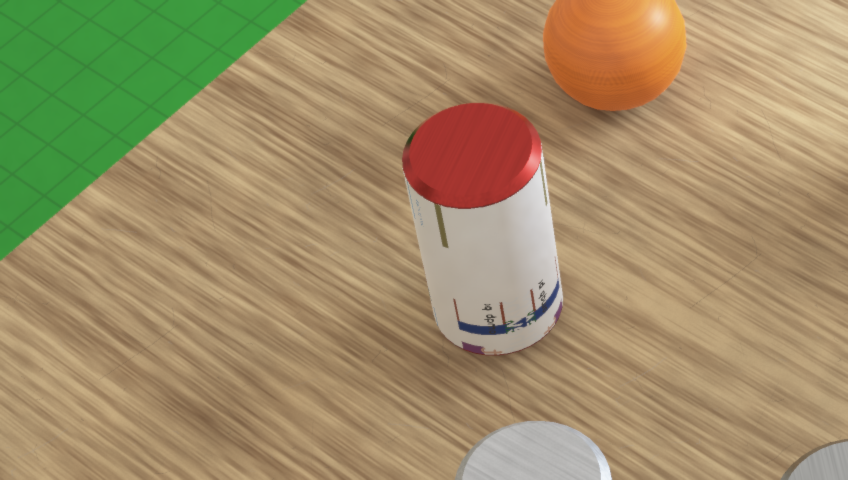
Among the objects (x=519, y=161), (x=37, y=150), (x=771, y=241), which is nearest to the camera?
(x=519, y=161)

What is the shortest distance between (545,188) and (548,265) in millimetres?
47

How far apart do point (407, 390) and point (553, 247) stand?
0.339 ft

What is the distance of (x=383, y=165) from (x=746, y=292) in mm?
214

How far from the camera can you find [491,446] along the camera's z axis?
3.163 feet

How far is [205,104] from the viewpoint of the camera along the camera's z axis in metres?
1.287

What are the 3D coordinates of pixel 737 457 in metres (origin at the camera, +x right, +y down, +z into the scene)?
(0.149, 0.103, 1.090)

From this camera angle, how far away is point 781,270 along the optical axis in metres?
1.158

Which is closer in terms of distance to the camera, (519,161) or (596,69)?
(519,161)

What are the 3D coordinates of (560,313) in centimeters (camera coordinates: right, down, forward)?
(6.9, 3.7, 115.4)

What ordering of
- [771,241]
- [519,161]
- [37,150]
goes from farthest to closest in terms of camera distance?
[37,150], [771,241], [519,161]

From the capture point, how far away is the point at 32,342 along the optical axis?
3.915ft

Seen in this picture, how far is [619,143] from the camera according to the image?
48.31 inches

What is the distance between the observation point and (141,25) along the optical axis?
2457 mm

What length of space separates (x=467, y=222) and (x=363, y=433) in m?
0.131

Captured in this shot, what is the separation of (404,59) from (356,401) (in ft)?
0.773

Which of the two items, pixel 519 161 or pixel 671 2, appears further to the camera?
pixel 671 2

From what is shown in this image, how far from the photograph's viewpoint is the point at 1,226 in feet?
7.535

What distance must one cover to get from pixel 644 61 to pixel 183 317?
0.274 metres

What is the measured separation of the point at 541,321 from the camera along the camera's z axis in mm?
1136

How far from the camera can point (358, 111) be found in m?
1.268

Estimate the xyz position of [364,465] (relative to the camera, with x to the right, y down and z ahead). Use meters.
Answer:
(-0.029, 0.110, 1.116)
